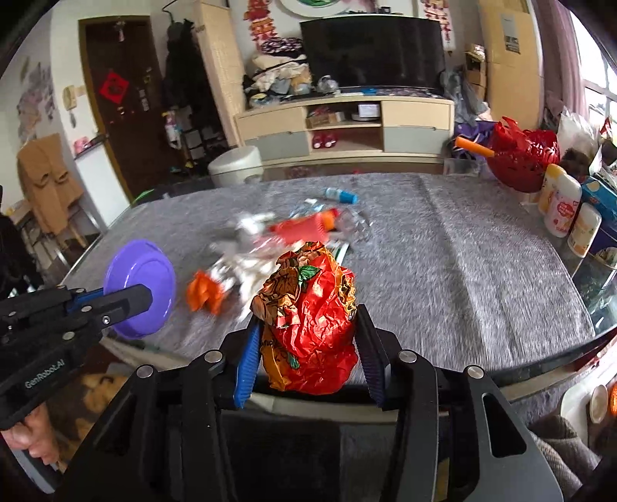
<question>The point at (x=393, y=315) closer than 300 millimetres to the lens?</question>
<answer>Yes</answer>
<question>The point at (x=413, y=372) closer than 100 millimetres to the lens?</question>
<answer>Yes</answer>
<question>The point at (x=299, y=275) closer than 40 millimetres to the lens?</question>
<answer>No</answer>
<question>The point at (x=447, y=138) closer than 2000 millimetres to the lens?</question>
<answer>Yes</answer>
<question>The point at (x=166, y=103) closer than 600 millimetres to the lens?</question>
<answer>No</answer>
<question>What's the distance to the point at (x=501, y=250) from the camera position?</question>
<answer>Approximately 0.25 metres</answer>
